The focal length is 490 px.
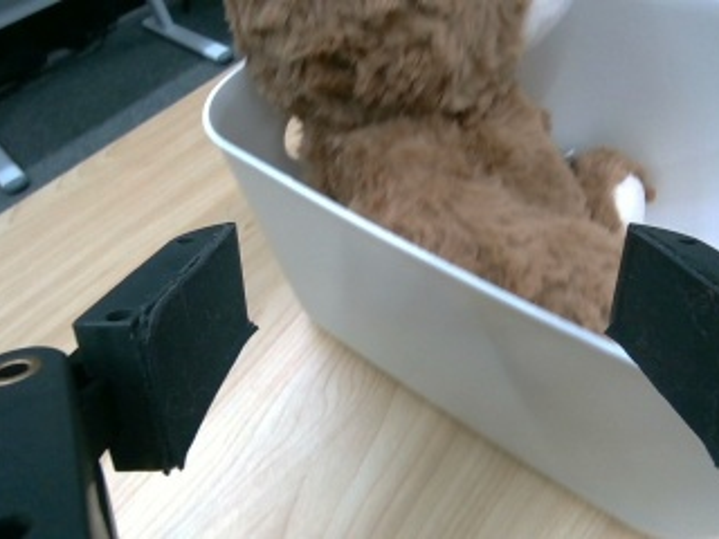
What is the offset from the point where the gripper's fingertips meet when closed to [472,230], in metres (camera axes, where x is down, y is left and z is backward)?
(-0.008, -0.023, -0.049)

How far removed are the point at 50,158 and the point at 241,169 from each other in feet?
5.237

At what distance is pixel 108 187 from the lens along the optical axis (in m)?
0.408

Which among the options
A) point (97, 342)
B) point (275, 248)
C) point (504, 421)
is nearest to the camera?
point (97, 342)

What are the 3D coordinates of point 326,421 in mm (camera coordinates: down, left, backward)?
(82, 17, -266)

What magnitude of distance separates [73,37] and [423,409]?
2105mm

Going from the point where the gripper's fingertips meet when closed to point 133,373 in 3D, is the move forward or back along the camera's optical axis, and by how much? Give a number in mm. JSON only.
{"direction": "back", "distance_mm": 37}

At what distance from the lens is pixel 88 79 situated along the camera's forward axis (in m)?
1.731

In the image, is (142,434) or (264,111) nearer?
(142,434)

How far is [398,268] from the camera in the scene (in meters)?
0.155

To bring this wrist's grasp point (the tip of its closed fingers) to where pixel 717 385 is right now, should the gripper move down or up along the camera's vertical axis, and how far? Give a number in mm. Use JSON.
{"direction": "down", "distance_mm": 22}

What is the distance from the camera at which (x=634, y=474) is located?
0.163 metres

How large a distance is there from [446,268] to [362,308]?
77mm

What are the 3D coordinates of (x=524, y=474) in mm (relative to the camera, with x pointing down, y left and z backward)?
(101, -82, -233)

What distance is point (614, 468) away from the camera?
16.8 centimetres

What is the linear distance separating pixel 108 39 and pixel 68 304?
1915 millimetres

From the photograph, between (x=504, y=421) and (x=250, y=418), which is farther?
(x=250, y=418)

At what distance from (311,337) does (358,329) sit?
70 millimetres

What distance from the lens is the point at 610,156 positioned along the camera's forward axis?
258 mm

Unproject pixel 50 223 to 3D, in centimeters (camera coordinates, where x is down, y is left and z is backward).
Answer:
(-3.5, 23.6, -39.3)

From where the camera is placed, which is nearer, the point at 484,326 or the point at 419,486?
the point at 484,326

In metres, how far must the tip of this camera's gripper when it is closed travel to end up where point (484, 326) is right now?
0.054

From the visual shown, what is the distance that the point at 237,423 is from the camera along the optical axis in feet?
0.899

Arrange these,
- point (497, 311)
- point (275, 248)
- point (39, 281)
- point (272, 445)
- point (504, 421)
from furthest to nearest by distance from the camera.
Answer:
point (39, 281), point (272, 445), point (275, 248), point (504, 421), point (497, 311)

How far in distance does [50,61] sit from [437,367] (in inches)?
83.07

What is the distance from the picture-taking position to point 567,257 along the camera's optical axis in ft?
0.492

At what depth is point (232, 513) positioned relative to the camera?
0.247 meters
